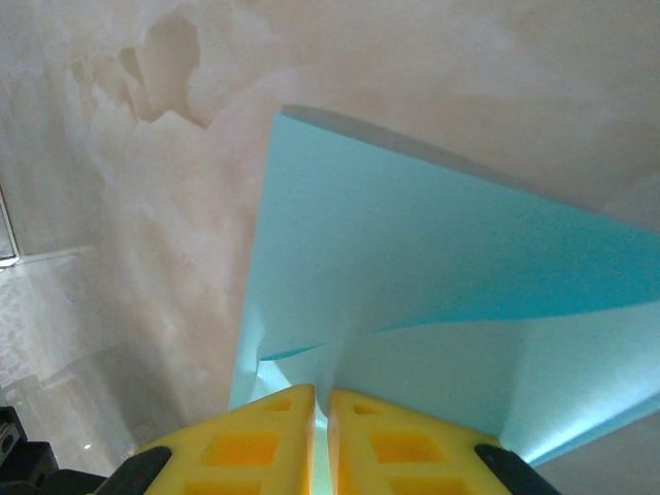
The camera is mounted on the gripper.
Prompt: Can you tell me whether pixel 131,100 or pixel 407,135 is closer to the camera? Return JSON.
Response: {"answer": "pixel 407,135"}

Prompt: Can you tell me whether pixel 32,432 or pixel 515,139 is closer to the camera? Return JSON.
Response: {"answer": "pixel 515,139"}

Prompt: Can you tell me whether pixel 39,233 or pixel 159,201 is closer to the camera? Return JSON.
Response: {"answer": "pixel 159,201"}

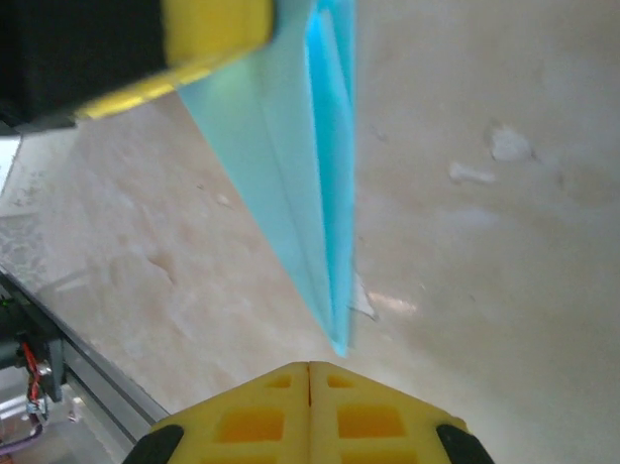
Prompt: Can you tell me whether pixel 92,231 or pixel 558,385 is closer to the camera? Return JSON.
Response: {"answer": "pixel 558,385"}

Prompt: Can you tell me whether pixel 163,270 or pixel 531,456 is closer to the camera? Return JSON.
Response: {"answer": "pixel 531,456"}

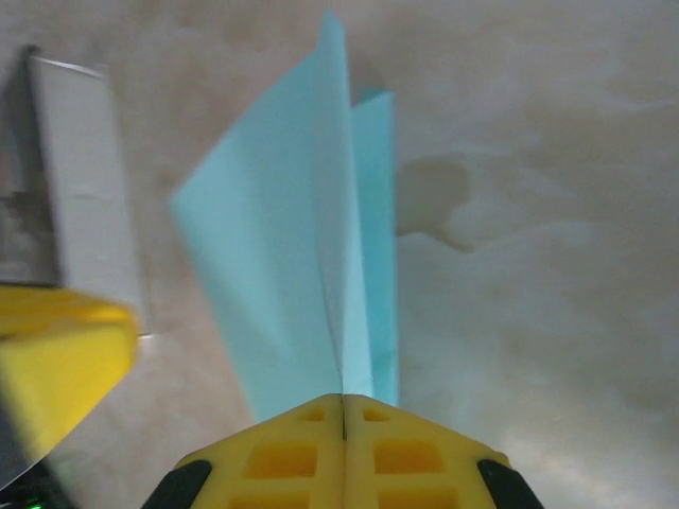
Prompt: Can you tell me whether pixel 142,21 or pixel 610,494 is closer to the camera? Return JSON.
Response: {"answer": "pixel 610,494"}

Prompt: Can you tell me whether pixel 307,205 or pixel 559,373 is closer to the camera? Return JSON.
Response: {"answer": "pixel 559,373"}

